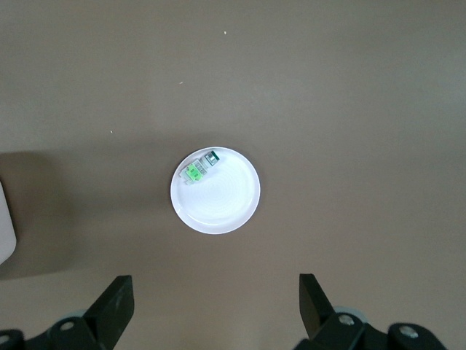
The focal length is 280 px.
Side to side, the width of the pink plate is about eighteen centimetres.
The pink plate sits sixty-one centimetres from the camera.
